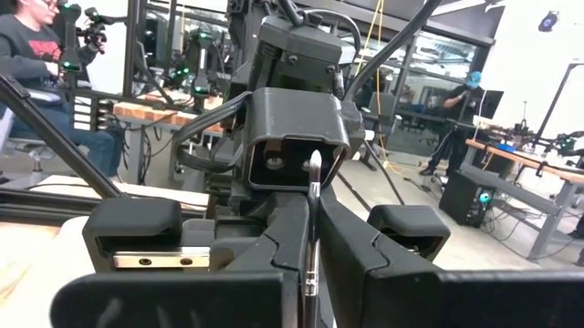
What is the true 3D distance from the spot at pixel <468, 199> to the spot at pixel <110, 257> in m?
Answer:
3.51
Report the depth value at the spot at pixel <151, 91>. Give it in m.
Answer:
1.88
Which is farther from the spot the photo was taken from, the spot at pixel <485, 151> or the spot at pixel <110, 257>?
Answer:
spot at pixel <485, 151>
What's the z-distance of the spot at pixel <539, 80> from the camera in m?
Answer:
3.74
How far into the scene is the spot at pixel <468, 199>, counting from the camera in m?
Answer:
3.05
